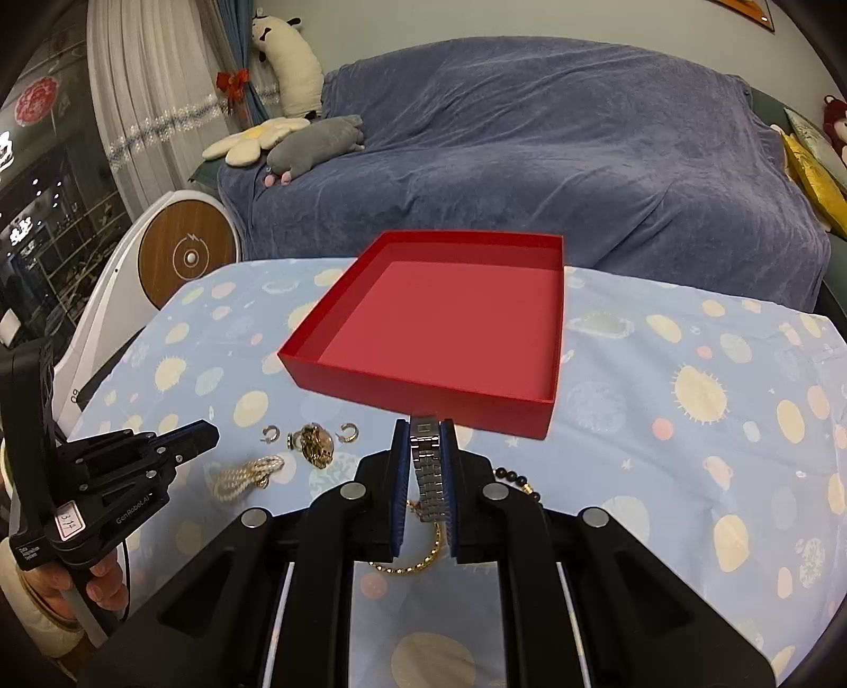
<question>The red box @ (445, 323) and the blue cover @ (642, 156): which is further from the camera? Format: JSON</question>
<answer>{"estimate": "blue cover"}</answer>
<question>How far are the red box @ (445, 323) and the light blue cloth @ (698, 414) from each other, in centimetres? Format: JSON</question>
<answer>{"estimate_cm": 27.3}</answer>
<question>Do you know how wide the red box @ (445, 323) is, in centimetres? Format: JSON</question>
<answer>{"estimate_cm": 25.3}</answer>
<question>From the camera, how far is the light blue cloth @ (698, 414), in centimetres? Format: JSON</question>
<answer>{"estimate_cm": 20.6}</answer>
